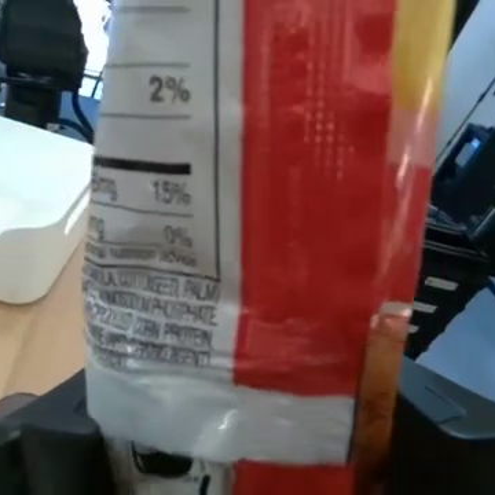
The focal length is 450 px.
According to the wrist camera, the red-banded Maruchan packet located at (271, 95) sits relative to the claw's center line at 5 centimeters up.
